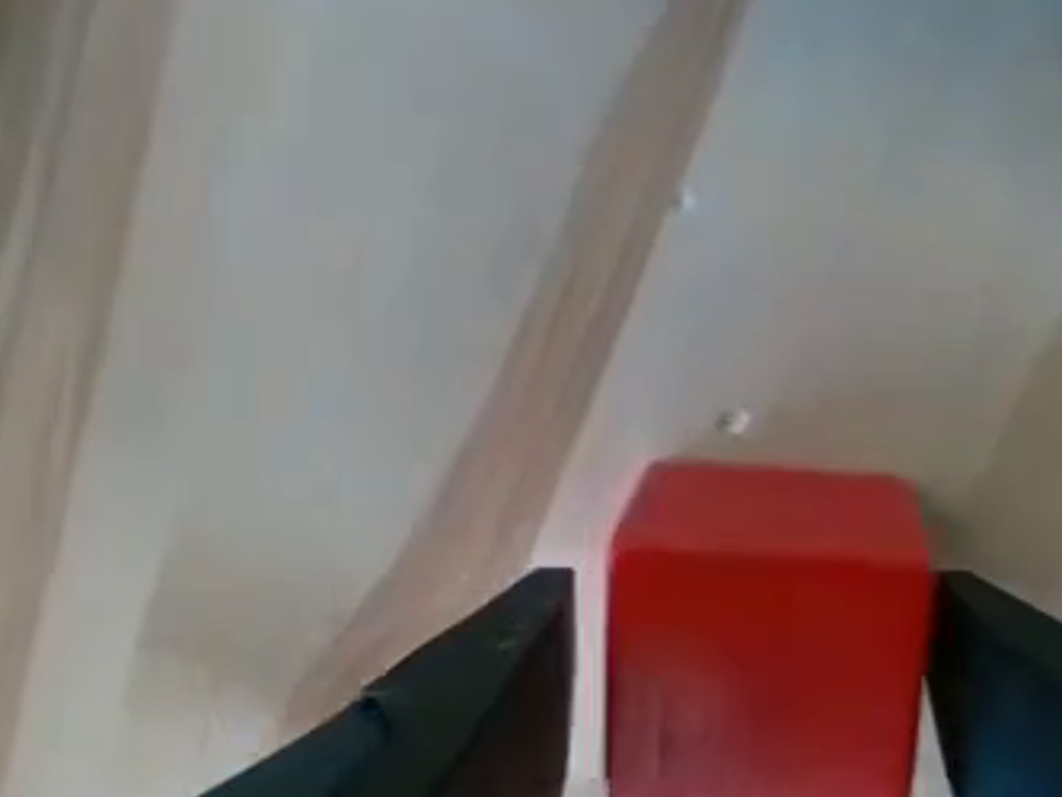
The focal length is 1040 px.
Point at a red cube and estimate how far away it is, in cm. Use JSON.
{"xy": [767, 655], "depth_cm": 9.2}
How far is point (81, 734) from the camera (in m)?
0.136
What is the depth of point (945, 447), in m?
0.113
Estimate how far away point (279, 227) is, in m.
0.116
